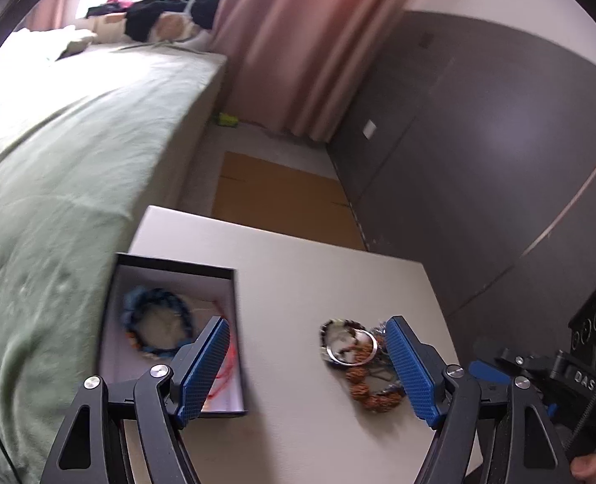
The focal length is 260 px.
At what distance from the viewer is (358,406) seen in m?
0.210

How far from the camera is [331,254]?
0.342m

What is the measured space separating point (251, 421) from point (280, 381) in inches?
1.86

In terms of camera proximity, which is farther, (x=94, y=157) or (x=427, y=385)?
(x=94, y=157)

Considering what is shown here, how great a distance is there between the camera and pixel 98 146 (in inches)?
11.97

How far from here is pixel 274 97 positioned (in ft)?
4.295

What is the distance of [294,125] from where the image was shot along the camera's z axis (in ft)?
4.848

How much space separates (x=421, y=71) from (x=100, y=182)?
122.8cm

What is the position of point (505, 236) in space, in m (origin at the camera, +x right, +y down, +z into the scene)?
(0.548, -0.020, 0.514)

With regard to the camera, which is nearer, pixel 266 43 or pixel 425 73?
pixel 425 73

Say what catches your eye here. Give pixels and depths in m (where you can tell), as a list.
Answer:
- blue braided bracelet (157, 324)
- bed (55, 170)
- black box (171, 264): 0.181 m
- thin red string bracelet (229, 361)

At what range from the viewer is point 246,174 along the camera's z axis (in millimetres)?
1146

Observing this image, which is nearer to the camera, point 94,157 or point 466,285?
point 94,157

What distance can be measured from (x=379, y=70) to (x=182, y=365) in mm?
1587

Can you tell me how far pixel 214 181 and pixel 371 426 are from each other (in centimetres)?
103.1

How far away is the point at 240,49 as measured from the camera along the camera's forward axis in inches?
43.03

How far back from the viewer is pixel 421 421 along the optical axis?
0.700 ft

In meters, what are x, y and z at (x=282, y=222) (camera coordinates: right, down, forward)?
(-0.061, -0.077, 1.016)
